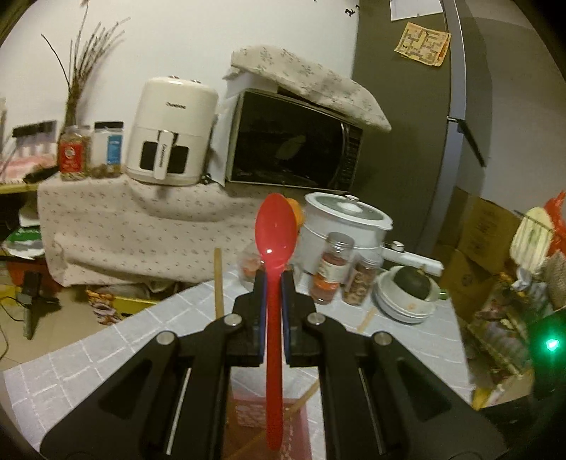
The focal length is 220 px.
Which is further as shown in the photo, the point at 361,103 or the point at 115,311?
the point at 361,103

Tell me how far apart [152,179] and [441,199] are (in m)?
0.89

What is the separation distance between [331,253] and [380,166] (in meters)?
0.60

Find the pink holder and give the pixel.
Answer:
(301,428)

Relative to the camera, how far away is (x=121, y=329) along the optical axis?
9.83 inches

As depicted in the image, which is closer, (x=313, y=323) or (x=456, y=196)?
(x=313, y=323)

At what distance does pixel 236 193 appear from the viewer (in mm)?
601

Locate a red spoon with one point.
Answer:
(275,226)

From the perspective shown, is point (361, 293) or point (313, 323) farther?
point (361, 293)

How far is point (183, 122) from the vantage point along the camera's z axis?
47.5cm

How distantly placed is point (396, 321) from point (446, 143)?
0.61 metres

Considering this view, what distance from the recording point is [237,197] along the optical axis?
0.60m

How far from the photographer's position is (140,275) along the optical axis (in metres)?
0.52

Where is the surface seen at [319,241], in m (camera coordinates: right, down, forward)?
(0.104, 0.042, 0.480)

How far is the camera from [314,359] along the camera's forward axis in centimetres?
6.5

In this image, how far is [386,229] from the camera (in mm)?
431

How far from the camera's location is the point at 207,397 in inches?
1.60

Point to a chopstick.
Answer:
(218, 280)

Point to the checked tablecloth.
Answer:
(106, 350)

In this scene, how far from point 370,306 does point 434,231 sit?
0.41 meters

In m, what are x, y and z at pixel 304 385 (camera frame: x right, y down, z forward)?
(0.045, 0.231, 0.243)
